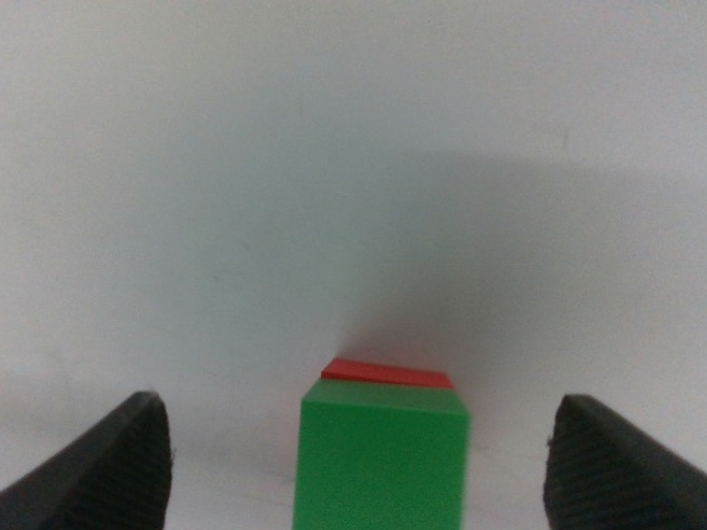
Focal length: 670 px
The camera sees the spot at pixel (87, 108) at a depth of 12 inches.
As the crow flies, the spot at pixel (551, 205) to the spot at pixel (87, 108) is 9 inches.
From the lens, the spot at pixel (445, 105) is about 12 inches away.
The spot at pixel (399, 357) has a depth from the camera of 12 inches.
